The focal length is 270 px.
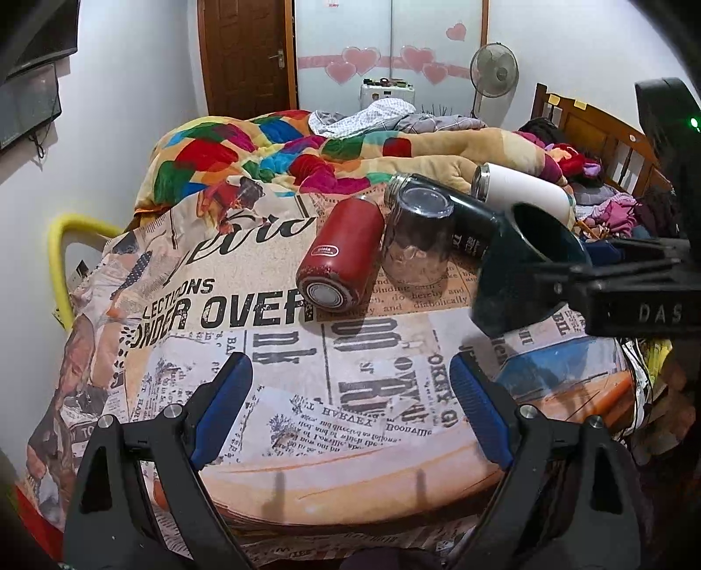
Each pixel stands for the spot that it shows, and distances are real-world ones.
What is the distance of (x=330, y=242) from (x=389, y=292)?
7.8 cm

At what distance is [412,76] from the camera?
155.7 cm

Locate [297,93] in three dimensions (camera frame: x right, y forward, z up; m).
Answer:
(-0.395, 1.608, 1.399)

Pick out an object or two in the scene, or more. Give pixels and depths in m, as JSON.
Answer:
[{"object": "red flask", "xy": [342, 254], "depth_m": 0.213}]

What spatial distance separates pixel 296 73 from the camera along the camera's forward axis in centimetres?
148.2

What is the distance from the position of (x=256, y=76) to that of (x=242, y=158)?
2076 millimetres

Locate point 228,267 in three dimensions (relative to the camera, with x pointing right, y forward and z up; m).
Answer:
(-0.142, 0.290, 0.018)

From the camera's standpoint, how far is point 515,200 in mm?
271

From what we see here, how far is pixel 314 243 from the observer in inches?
8.94

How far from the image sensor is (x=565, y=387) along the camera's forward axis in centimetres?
17.9

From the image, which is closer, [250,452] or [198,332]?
[250,452]

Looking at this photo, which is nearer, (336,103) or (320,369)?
(320,369)

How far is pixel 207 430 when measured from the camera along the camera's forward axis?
6.5cm

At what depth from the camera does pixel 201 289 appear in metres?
0.27

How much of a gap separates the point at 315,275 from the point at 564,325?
26.6 cm

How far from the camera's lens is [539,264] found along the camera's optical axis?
115 millimetres

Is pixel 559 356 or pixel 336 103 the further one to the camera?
pixel 336 103

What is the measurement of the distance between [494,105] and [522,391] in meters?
2.22
